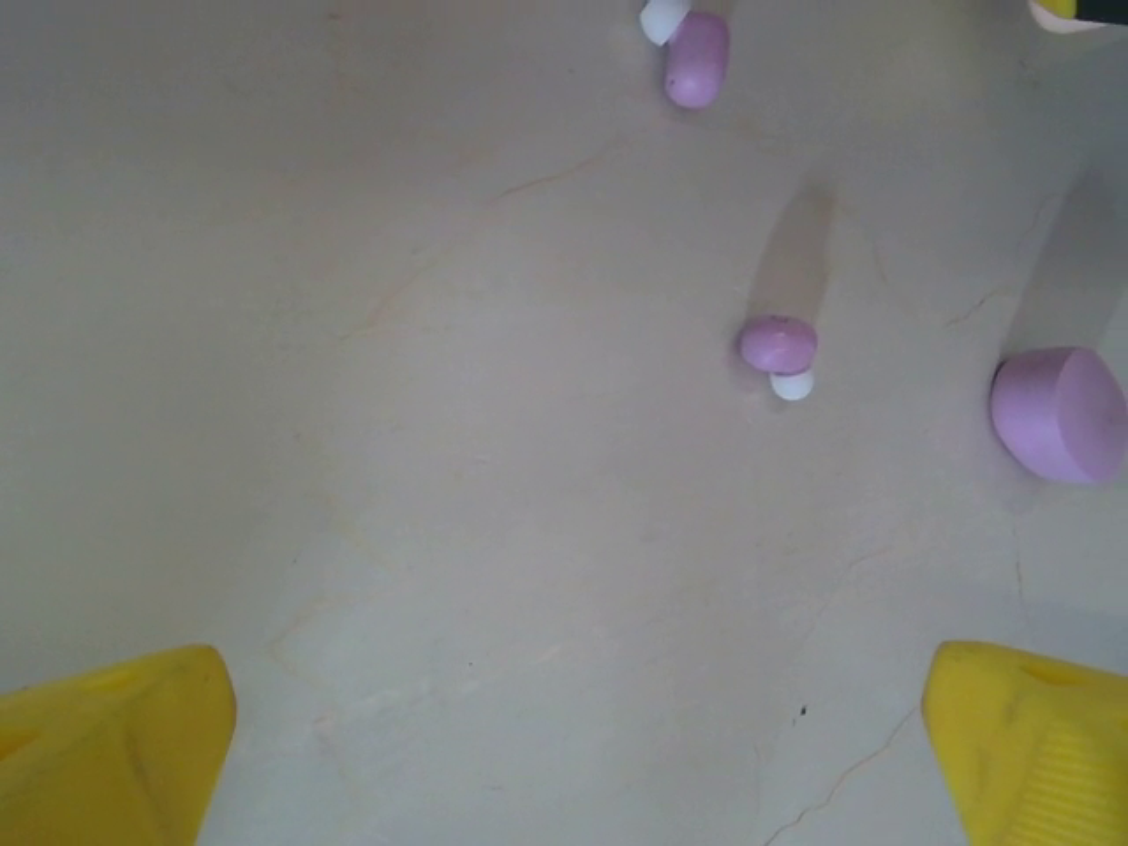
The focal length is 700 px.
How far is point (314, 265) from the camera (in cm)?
12.9
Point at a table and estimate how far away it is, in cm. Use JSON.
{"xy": [441, 441], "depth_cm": 14.4}
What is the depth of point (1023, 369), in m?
0.243
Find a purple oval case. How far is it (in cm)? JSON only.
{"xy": [1058, 415], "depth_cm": 23.1}
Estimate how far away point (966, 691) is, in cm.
8.5
